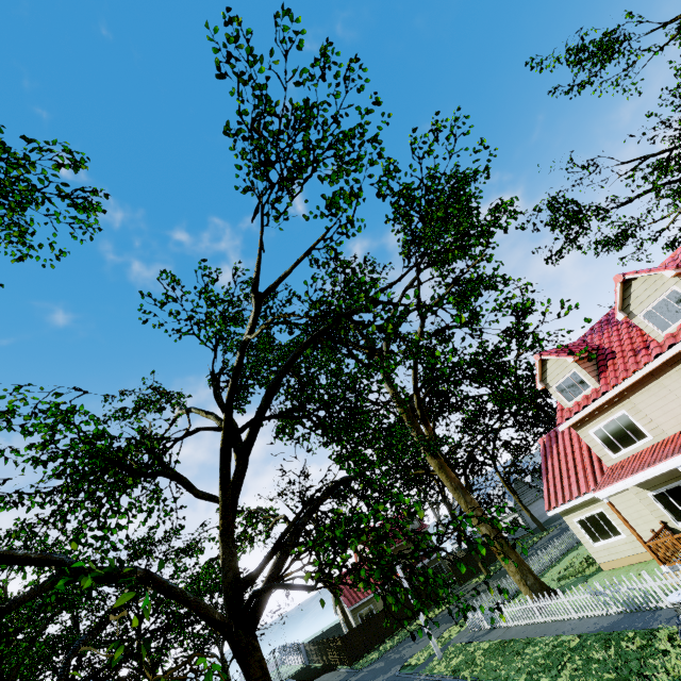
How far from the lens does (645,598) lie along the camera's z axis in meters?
12.0

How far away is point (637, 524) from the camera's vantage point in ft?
51.2

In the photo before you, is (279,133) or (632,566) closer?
(279,133)

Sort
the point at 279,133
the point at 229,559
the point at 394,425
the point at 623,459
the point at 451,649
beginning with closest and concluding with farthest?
the point at 279,133, the point at 229,559, the point at 394,425, the point at 623,459, the point at 451,649

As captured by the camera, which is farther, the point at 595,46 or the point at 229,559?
the point at 595,46

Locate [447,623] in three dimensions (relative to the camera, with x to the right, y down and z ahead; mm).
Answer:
(8166, 21572, 26000)

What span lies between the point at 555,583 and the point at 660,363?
48.7 feet

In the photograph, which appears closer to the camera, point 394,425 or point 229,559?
point 229,559

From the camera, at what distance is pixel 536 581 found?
59.4 feet

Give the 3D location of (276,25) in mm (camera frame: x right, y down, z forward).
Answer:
(-918, -4499, 4855)

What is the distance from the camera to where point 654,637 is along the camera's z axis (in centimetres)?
1023

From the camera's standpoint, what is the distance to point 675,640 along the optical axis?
9.60 m

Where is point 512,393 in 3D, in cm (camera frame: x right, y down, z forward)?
(1265, 388, 2506)

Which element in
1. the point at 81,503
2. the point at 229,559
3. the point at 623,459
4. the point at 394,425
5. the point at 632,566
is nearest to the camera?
the point at 229,559

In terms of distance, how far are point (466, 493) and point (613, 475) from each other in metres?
8.74

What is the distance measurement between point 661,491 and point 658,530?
155 cm

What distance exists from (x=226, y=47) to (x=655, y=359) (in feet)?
54.0

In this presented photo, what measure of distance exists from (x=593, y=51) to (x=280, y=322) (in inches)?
1219

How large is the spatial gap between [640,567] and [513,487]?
29269mm

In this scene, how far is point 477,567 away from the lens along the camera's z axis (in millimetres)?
38281

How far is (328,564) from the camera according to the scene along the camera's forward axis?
16.6ft

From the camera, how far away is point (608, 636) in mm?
11492

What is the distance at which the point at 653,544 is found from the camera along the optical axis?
1288cm
